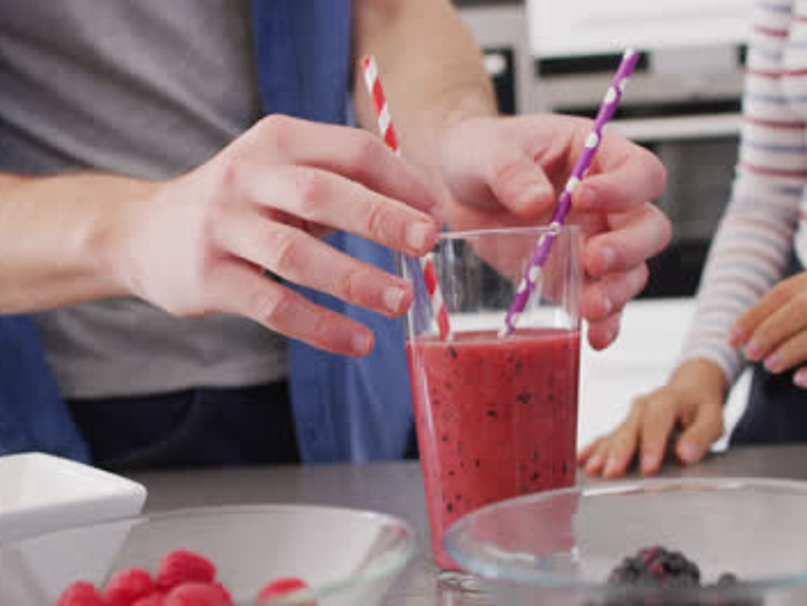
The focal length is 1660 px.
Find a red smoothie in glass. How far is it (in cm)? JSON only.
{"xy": [494, 418], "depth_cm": 75.0}
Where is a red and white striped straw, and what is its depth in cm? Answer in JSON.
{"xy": [397, 150], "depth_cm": 80.0}
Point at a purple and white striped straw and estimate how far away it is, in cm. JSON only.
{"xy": [569, 191], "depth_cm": 79.7}
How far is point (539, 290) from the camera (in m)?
0.764
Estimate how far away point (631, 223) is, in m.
0.875
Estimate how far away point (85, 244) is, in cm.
81.2
